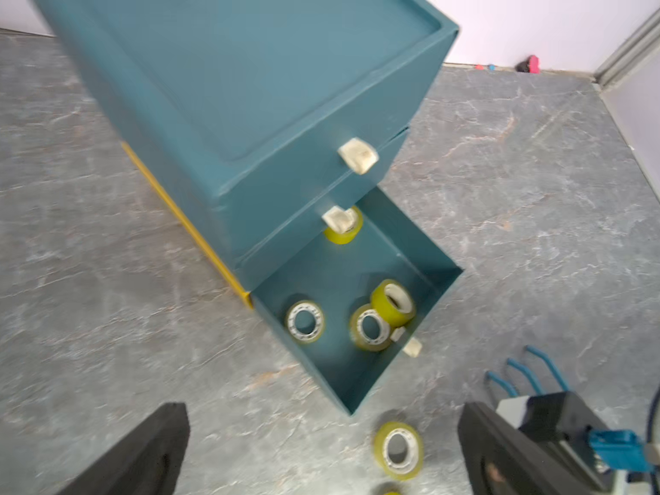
the tape roll at (398, 444) width across (centimetres) = 4.8
the teal drawer at (333, 274) camera range (centimetres) = 34.8
depth reading for the tape roll at (398, 444) (centimetres) = 29.4
